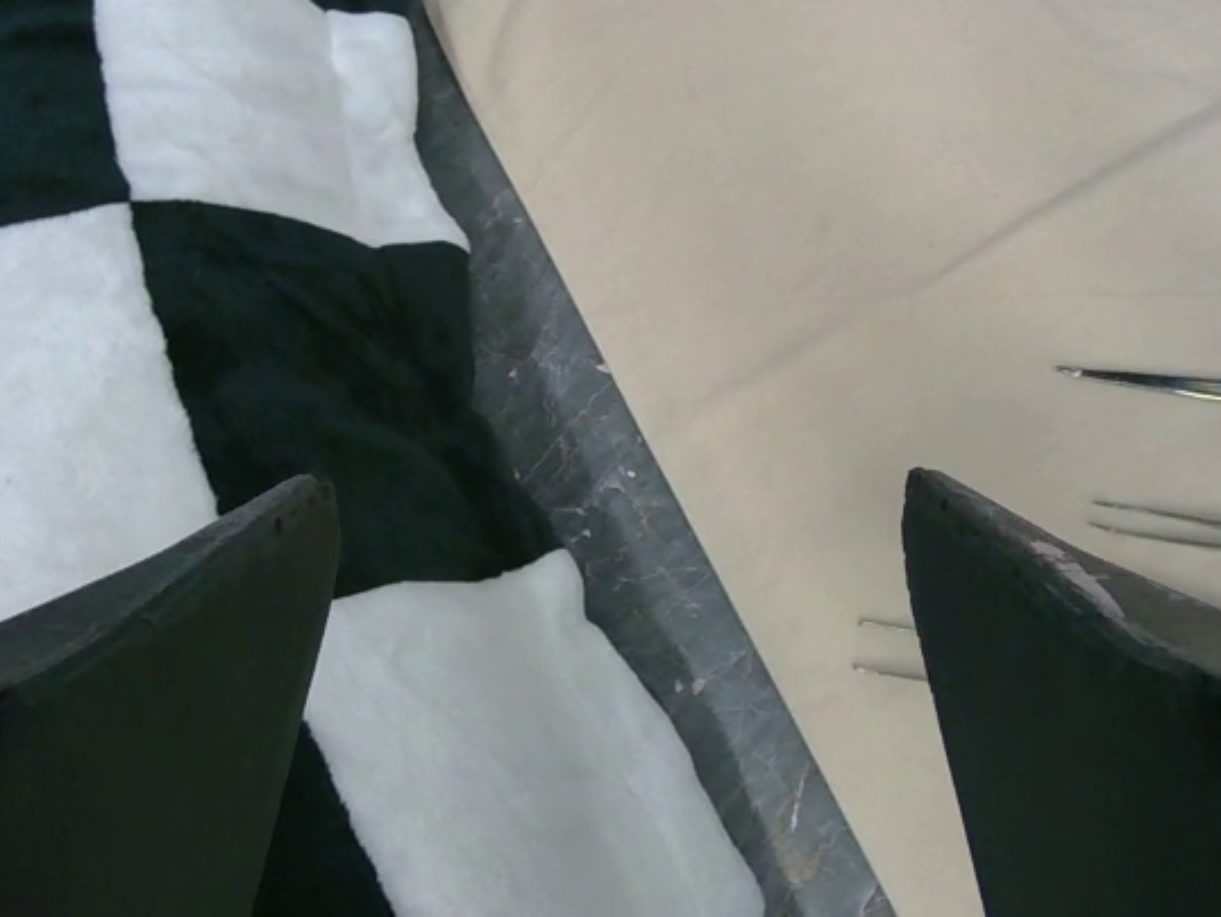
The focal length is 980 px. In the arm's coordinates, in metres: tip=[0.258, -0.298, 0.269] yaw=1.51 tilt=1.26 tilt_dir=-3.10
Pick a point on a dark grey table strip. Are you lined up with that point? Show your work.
Dark grey table strip: at (675, 645)
Spot straight below the gripper: (821, 646)
Offset right in the image ~ -0.059 m
Offset up in the image ~ 0.002 m
Image right, in the arm's axes = (cos(yaw), sin(yaw)) = (cos(1.51), sin(1.51)) = (0.061, 0.998)
Image up, in the arm's axes = (-sin(yaw), cos(yaw)) = (-0.998, 0.061)
Move = offset right * image right + offset up * image up = -0.059 * (0.061, 0.998) + 0.002 * (-0.998, 0.061) = (-0.006, -0.059) m
New position = tip + move = (0.258, -0.298) + (-0.006, -0.059) = (0.252, -0.357) m
Length of the move = sqrt((-0.006)**2 + (-0.059)**2) = 0.059 m
Lined up (within 0.02 m)? 0.059 >= 0.02, so no
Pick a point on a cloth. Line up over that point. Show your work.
Cloth: at (970, 110)
Spot straight below the gripper: (821, 646)
Offset right in the image ~ 0.080 m
Offset up in the image ~ 0.217 m
Image right, in the arm's axes = (cos(yaw), sin(yaw)) = (cos(1.51), sin(1.51)) = (0.061, 0.998)
Image up, in the arm's axes = (-sin(yaw), cos(yaw)) = (-0.998, 0.061)
Move = offset right * image right + offset up * image up = 0.080 * (0.061, 0.998) + 0.217 * (-0.998, 0.061) = (-0.212, 0.093) m
New position = tip + move = (0.258, -0.298) + (-0.212, 0.093) = (0.046, -0.205) m
Length of the move = sqrt((-0.212)**2 + 0.093**2) = 0.232 m
Lined up before moving (within 0.02 m)? 0.232 >= 0.02, so no
